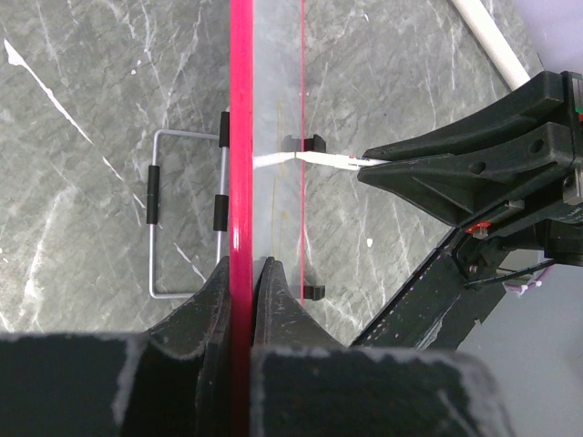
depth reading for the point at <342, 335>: 17.5 in.
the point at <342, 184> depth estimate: 17.6 in.
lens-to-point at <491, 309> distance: 21.8 in.
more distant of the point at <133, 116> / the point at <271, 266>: The point at <133, 116>.
